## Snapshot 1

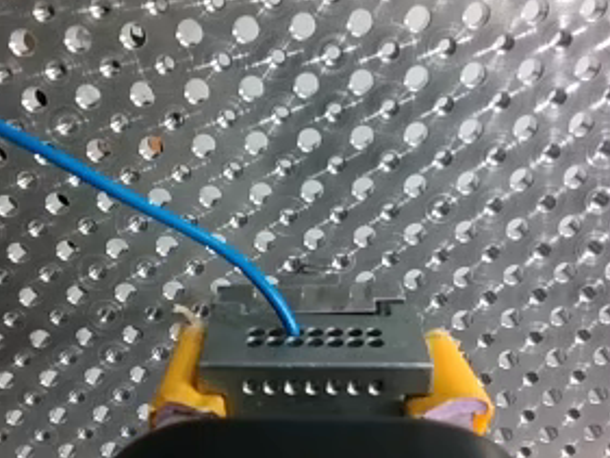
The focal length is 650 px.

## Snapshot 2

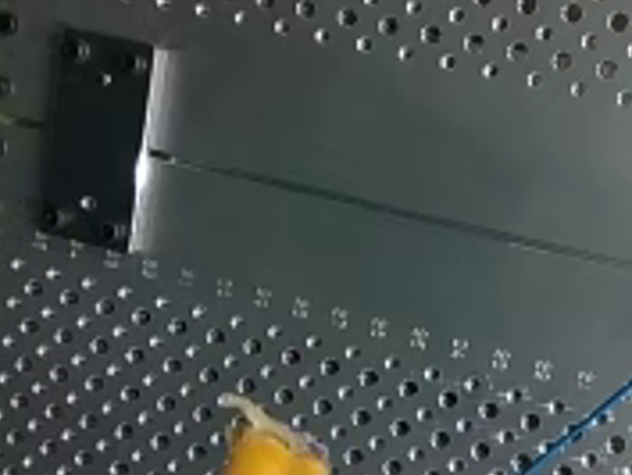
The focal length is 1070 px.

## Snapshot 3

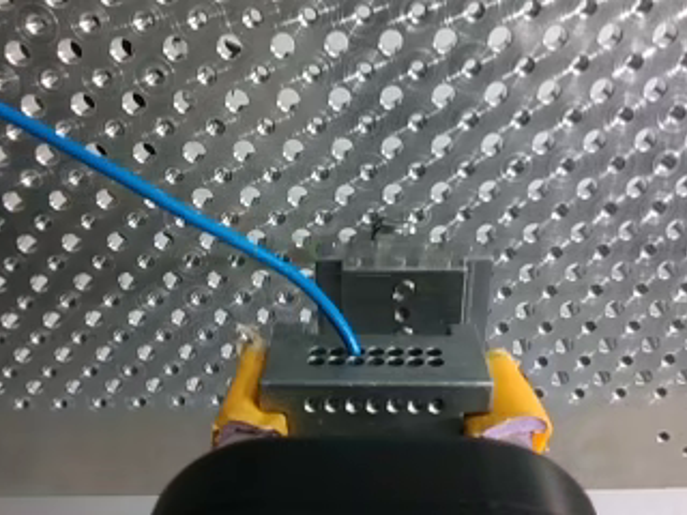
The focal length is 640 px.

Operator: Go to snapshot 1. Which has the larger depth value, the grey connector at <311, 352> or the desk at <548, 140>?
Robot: desk
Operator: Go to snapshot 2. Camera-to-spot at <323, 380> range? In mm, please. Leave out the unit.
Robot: 514
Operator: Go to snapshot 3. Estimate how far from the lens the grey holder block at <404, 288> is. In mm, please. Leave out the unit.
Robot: 136
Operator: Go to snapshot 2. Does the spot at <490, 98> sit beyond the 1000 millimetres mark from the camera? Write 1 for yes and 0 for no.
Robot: 0
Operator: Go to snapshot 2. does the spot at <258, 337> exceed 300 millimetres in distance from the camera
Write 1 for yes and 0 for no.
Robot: 1
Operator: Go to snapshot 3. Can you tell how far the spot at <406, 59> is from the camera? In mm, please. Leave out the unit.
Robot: 244
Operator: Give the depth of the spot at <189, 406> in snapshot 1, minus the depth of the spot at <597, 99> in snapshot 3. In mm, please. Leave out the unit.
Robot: -132
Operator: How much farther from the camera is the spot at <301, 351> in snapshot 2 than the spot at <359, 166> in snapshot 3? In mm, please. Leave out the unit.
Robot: 251
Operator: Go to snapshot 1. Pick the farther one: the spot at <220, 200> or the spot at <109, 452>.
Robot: spot at <109, 452>
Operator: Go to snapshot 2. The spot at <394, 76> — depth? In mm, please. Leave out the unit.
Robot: 486
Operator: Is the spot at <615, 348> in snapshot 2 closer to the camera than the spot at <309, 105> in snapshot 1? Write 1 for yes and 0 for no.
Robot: 0
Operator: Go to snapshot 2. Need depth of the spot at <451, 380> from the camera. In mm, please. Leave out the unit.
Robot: 489
